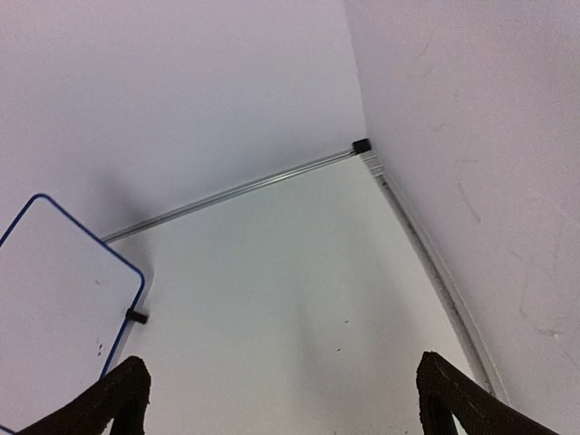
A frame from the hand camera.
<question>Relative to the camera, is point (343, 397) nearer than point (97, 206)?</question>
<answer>yep</answer>
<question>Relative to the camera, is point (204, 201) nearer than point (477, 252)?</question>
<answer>nope</answer>
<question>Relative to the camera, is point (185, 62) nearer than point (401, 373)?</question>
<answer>nope</answer>
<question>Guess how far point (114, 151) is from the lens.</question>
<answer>50.5 centimeters</answer>
